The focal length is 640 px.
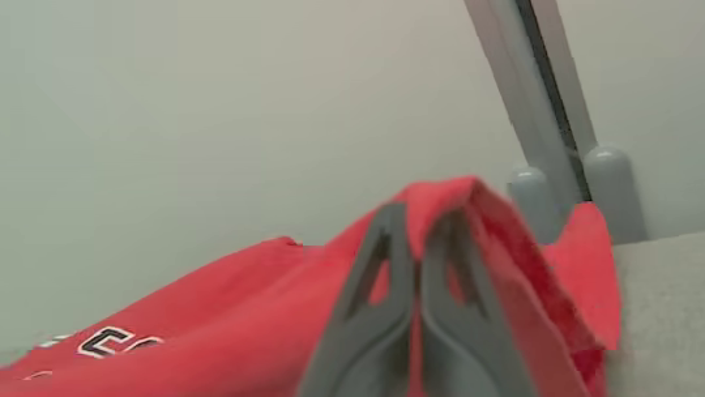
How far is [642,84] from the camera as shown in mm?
506

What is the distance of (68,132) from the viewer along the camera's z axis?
2.418 ft

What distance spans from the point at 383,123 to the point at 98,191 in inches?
14.81

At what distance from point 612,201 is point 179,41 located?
0.429 metres

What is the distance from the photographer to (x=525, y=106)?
0.549 meters

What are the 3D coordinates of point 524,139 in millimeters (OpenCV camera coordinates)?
(155, -54, 567)

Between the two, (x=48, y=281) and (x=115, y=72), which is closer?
(x=115, y=72)

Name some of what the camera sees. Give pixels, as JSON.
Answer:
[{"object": "red fabric", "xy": [219, 376]}]

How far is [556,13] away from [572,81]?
0.062 metres

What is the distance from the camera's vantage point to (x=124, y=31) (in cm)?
62.8

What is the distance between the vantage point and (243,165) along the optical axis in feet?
2.256

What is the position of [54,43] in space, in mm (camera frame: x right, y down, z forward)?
(-294, -154, 666)

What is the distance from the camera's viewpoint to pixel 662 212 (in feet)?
1.899

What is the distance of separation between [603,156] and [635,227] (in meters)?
0.087

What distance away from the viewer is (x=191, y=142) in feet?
2.261

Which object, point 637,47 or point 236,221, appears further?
point 236,221

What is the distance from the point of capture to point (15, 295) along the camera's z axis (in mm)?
963
